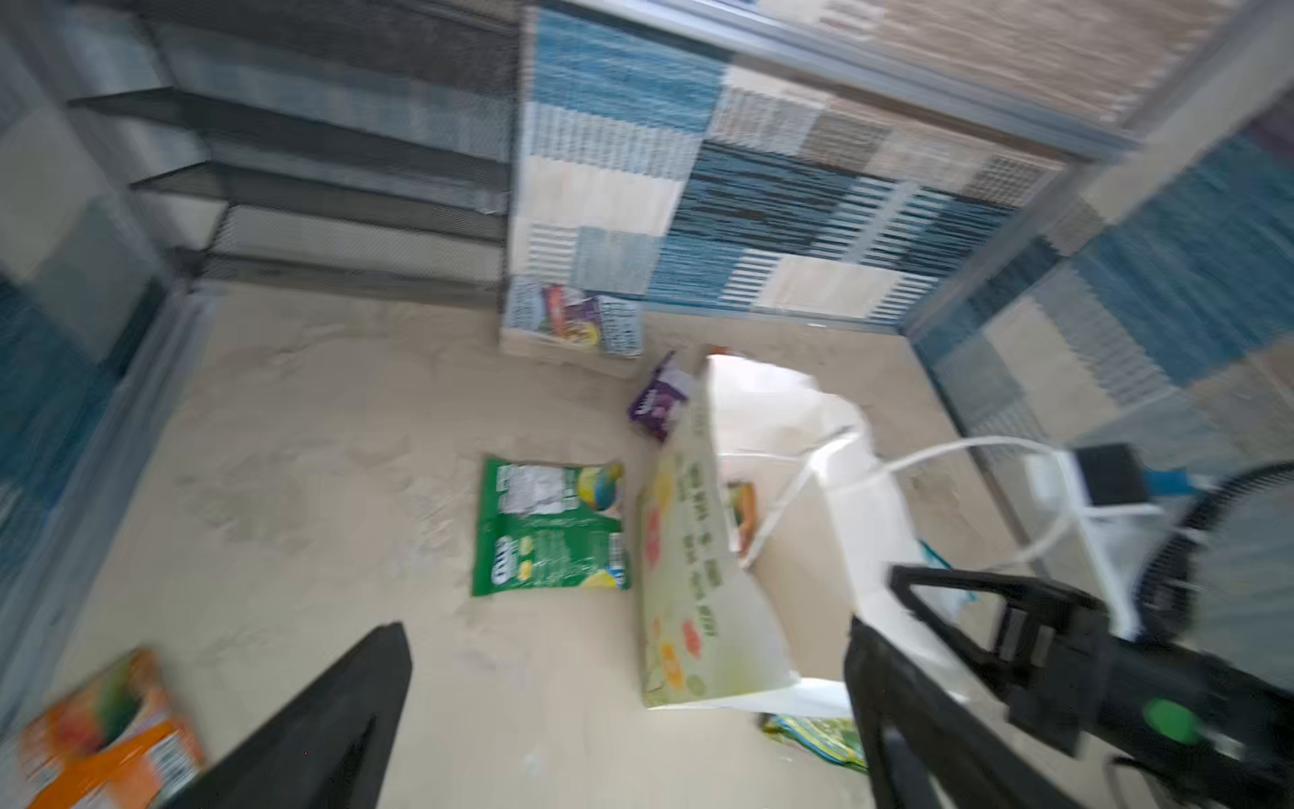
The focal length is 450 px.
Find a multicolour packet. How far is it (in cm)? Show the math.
Pixel: (550, 529)
Endpoints: (478, 526), (621, 520)
Size in pixels = sqrt((621 - 478)**2 + (526 - 520)**2) = 143 px
Actual size ~ 15.7 cm
Depth = focal length * actual size / size in pixels = 450 * 15.7 / 143 = 49.4 cm
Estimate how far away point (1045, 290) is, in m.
0.71
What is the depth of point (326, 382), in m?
0.54
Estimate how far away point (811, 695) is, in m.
0.26
